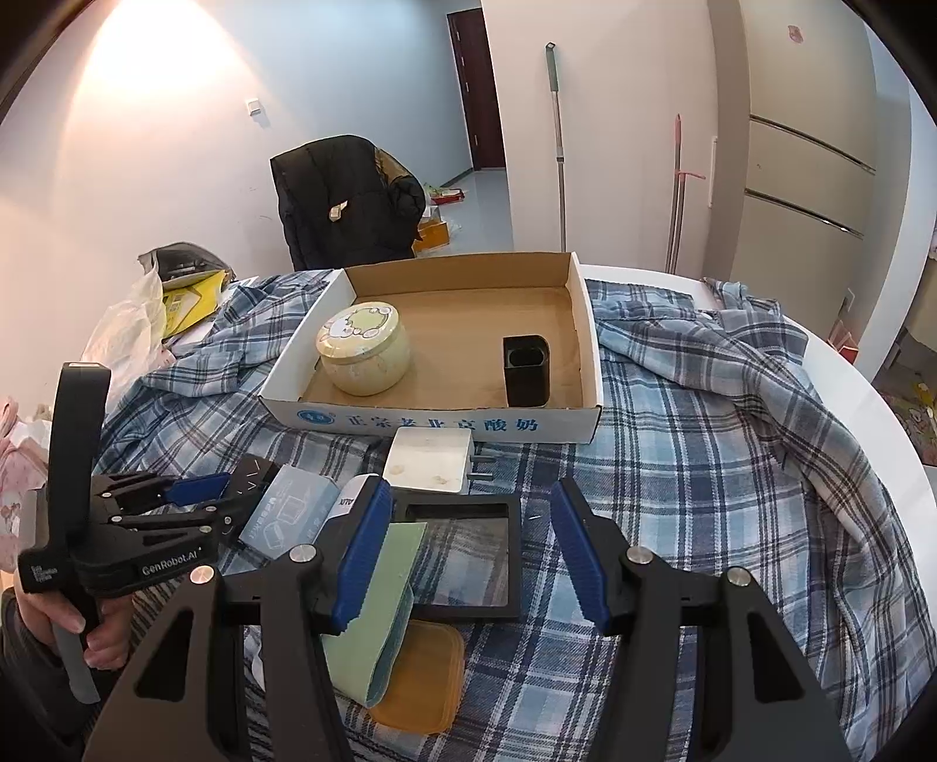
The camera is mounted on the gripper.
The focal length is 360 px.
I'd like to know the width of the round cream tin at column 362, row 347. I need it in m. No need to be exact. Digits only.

0.07

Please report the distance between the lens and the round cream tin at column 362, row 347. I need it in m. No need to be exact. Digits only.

0.25

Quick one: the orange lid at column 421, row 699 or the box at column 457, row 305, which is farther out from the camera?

box

